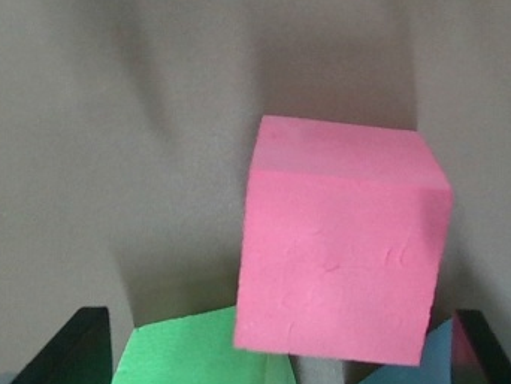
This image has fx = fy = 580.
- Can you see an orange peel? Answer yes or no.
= No.
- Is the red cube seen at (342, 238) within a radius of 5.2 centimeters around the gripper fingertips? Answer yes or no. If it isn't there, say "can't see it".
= Yes.
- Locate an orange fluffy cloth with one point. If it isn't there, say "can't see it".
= can't see it
